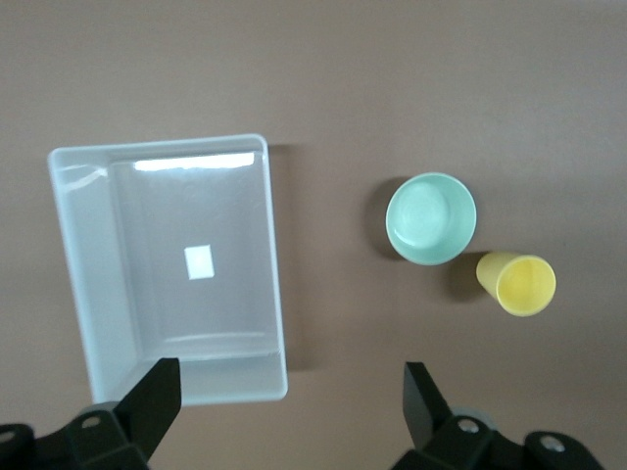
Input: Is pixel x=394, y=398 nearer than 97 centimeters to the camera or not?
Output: Yes.
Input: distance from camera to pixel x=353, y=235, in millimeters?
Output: Approx. 536 millimeters.
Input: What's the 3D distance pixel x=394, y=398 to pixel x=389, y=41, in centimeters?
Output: Approx. 50.9 centimeters.
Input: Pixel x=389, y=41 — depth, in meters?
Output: Approx. 0.496 meters.
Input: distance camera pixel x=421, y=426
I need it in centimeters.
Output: Approx. 12.4 centimeters.
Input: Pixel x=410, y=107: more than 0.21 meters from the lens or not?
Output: Yes.
